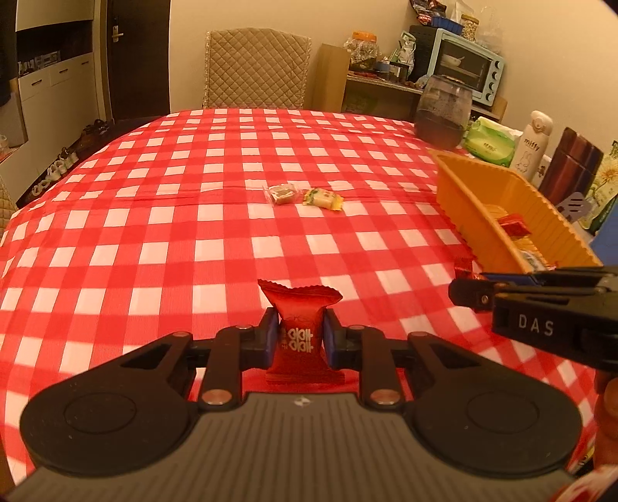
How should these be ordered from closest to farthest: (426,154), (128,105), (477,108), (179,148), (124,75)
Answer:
1. (179,148)
2. (426,154)
3. (477,108)
4. (124,75)
5. (128,105)

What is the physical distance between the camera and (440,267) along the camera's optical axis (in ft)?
0.92

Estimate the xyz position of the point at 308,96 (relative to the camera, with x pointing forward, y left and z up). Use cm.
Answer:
(131.6, -3.9, 74.0)

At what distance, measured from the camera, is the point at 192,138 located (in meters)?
0.44

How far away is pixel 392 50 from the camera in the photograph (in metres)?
1.18

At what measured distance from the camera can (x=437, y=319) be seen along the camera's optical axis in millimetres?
227

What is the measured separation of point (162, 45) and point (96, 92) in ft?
2.70

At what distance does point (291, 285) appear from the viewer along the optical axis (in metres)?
0.24

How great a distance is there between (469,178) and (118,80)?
3.26m

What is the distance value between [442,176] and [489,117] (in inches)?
50.44

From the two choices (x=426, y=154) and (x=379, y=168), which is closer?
(x=379, y=168)

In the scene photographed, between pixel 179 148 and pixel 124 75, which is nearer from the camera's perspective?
pixel 179 148

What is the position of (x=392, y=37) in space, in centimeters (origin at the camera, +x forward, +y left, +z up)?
(113.7, -46.5, 104.8)

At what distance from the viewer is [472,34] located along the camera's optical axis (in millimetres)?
901

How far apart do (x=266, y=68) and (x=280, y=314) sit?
1.15 metres

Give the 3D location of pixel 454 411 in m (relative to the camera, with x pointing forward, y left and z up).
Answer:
(0.050, -0.034, -0.037)

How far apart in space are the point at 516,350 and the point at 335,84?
1.12 m

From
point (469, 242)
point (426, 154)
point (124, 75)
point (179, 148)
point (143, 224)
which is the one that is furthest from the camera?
point (124, 75)

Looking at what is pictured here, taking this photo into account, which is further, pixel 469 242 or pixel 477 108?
pixel 477 108

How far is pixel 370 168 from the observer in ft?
1.42

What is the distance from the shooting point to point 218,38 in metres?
0.88

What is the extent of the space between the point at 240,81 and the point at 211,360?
1.19 meters

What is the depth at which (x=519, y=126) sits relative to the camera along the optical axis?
1.02 metres
